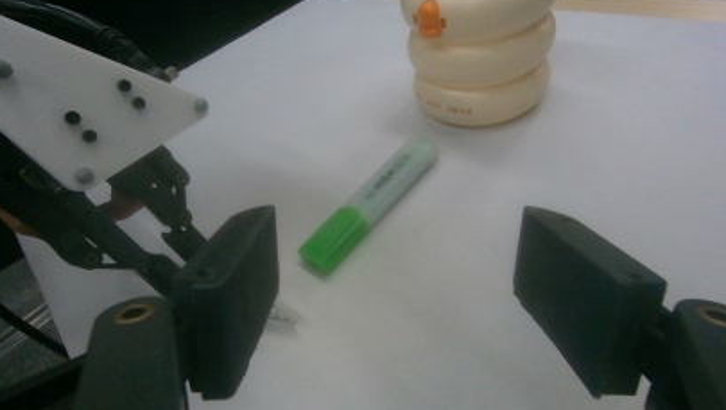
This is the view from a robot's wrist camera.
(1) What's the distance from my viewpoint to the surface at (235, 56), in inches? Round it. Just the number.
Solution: 19
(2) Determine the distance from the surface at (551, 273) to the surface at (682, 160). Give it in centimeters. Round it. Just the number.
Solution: 21
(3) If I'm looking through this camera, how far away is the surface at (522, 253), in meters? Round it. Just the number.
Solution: 0.10
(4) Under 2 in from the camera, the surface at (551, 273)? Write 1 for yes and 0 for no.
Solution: 0
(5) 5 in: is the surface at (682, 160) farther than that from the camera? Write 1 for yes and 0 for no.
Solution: 1
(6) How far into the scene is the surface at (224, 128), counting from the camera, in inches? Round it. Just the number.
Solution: 15
